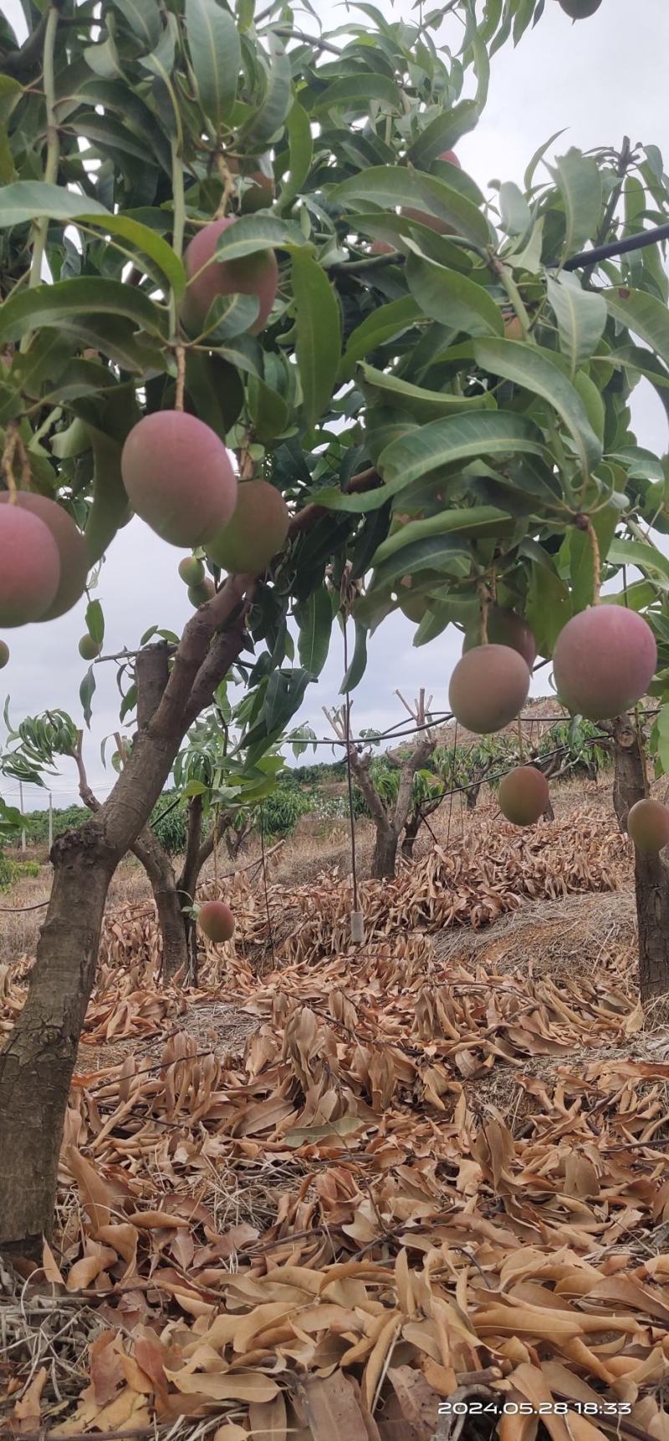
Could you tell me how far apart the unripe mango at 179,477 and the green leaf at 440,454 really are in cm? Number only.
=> 20.4
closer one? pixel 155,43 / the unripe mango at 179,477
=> unripe mango at 179,477
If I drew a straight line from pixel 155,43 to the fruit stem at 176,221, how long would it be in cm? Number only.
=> 22.3
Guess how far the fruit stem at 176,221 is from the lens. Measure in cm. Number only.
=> 81.6
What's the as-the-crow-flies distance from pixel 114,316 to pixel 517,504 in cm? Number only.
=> 33.5
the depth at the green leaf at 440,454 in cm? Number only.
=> 84.6
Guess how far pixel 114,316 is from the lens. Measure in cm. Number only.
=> 80.6
